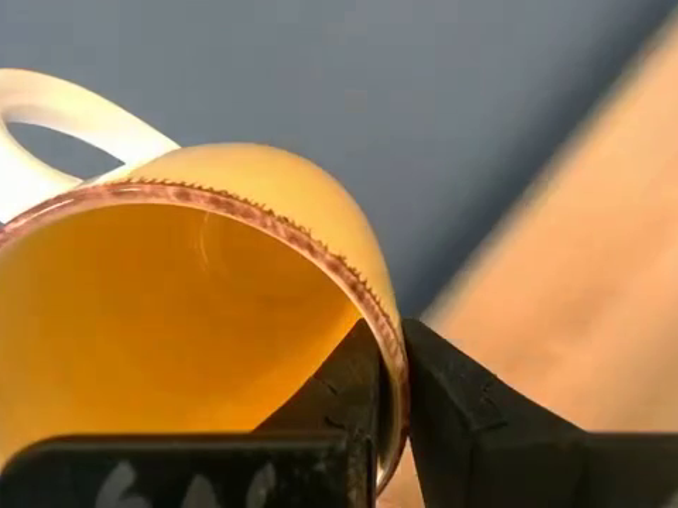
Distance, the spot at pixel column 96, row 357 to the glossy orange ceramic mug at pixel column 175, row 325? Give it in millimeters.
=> 25 mm
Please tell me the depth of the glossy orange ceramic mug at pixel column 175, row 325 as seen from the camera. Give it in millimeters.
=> 134 mm
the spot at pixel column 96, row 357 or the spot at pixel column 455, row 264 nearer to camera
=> the spot at pixel column 96, row 357
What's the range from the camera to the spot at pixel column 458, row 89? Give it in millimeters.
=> 220 mm
